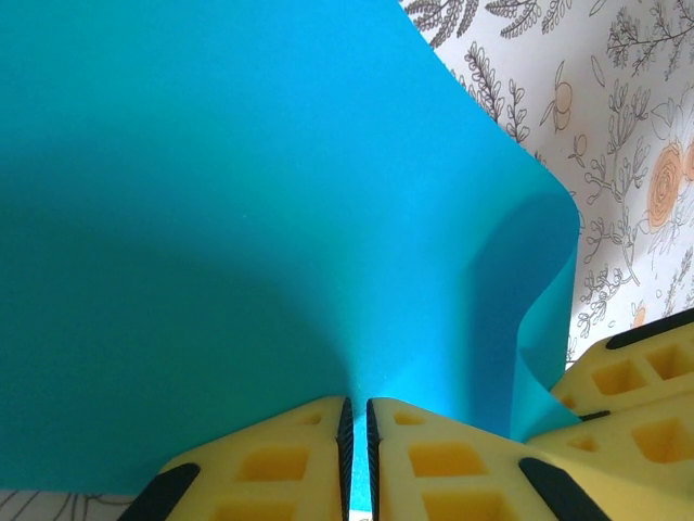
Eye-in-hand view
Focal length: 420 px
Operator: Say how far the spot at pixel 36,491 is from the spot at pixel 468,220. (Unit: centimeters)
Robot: 10 centimeters
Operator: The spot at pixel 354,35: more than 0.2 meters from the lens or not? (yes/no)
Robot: No
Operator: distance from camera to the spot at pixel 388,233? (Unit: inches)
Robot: 4 inches
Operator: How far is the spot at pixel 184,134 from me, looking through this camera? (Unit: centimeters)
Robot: 6 centimeters
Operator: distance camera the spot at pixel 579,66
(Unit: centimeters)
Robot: 13 centimeters
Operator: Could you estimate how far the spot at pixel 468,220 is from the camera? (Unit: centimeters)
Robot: 11 centimeters
